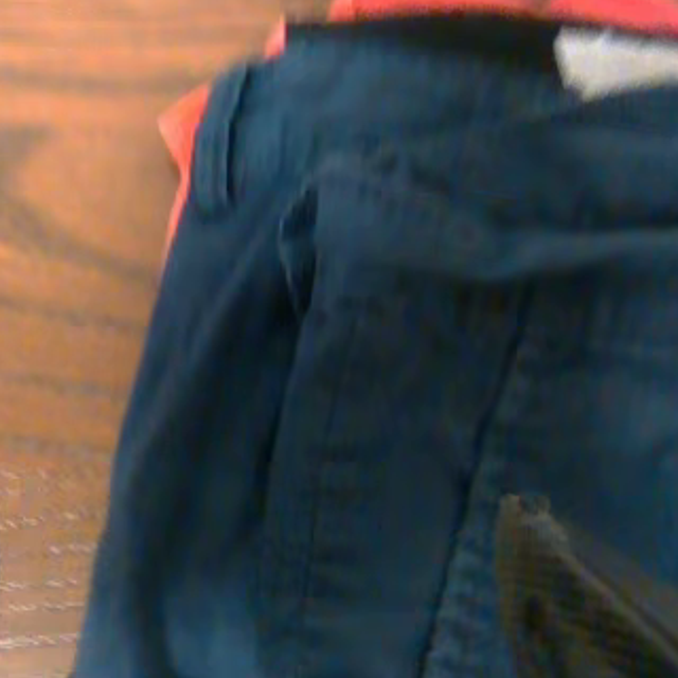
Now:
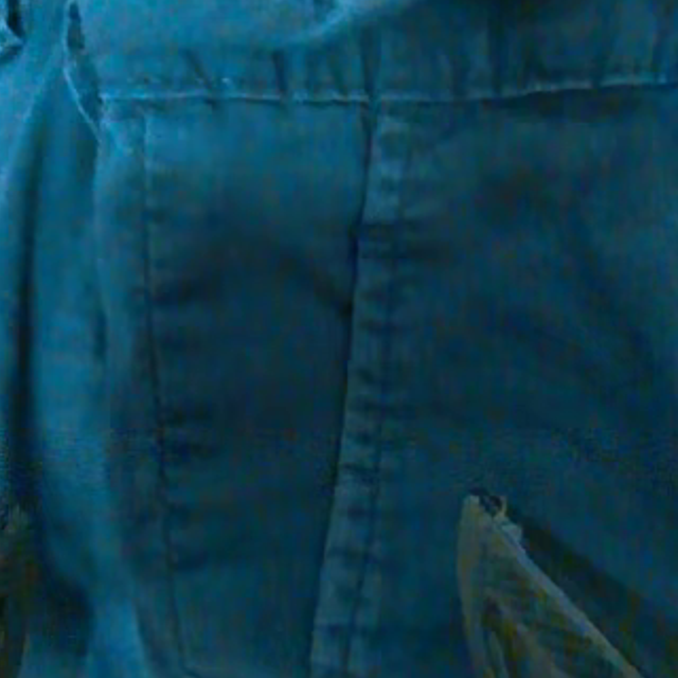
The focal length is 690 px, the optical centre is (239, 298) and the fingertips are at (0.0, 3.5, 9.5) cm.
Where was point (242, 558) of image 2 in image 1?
out of view
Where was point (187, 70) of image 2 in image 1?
[397, 285]
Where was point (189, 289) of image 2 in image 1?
[355, 451]
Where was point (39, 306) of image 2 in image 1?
[212, 433]
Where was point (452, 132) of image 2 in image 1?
[571, 365]
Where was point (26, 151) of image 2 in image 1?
[231, 307]
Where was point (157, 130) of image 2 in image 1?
[365, 326]
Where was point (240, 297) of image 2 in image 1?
[390, 465]
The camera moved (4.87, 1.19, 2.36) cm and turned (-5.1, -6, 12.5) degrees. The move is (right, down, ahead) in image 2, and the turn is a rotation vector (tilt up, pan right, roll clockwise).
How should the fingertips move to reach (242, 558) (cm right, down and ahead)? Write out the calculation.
Same point in image 1: out of view, so can't triangulate
Depth by eye ≈ 10.6 cm
Right of the camera = (x - centre x) × depth / focal length = (242 - 239) × 10.6 / 690 = 0.0 cm
Down from the camera = (y - centre y) × depth / focal length = (558 - 298) × 10.6 / 690 = 4.0 cm
Offset = (right, down, depth) - fingertips = (0.0, 4.0, 10.6) - (0.0, 3.5, 9.5) = (0.0, 0.5, 1.1) cm
Would the fingertips close on that exact spot? maybe
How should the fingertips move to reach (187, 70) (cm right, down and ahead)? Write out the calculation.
Same point in image 1: (397, 285)
Lens distortion: small
Without the rotation = (397, 285) rotated by (5.1, 6, -12.5) degrees = (463, 179)
Parallax in x = 463 - 187 = 276 px
Pixels from centre = 463 - 239 = 224 px
Depth = (focal length × move right - pixels from centre × move ahead) / parallax = (690 × 4.87 - 224 × 2.36) / 276 = (3360.3 - 528.64) / 276 = 2831.66 / 276 = 10.3 cm
Right of the camera = (x - centre x) × depth / focal length = (187 - 239) × 10.3 / 690 = -0.8 cm
Down from the camera = (y - centre y) × depth / focal length = (70 - 298) × 10.3 / 690 = -3.4 cm
Offset = (right, down, depth) - fingertips = (-0.8, -3.4, 10.3) - (0.0, 3.5, 9.5) = (-0.8, -6.9, 0.8) cm
Would the fingertips close on that exact spot? no
